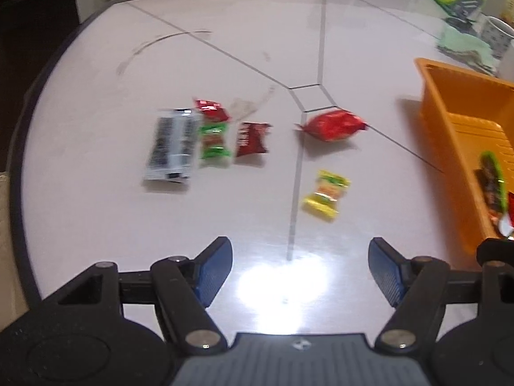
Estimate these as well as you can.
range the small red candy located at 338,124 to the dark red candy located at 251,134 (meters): 0.093
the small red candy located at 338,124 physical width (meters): 0.031
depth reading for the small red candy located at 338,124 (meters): 0.356
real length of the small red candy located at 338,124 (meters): 0.061
